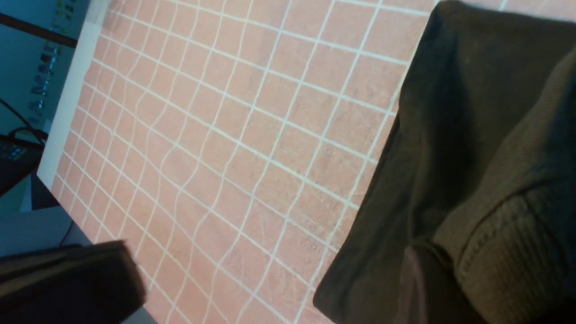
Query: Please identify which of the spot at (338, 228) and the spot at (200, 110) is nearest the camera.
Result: the spot at (338, 228)
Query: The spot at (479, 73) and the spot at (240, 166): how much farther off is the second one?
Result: 14.2 cm
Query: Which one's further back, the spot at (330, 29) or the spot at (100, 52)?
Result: the spot at (100, 52)
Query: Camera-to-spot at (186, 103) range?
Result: 49.8 cm
